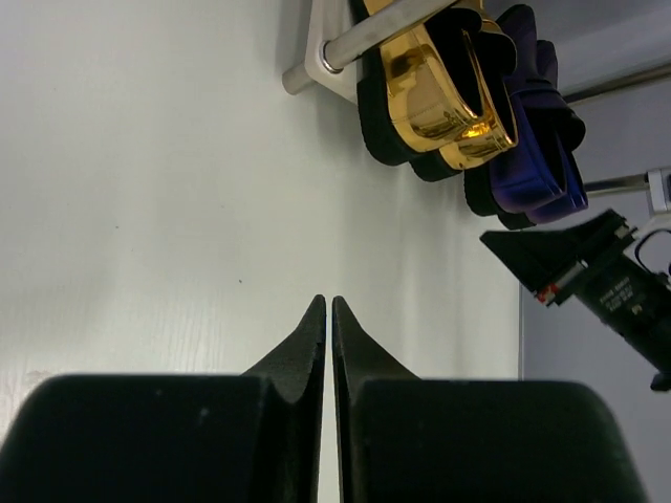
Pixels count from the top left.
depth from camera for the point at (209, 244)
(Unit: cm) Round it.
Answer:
Approx. 35 centimetres
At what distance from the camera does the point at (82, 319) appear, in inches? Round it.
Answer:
Approx. 11 inches
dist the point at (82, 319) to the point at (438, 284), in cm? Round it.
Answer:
Approx. 44 centimetres
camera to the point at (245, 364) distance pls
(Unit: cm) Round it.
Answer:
Approx. 37 centimetres
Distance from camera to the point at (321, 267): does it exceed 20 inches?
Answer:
No
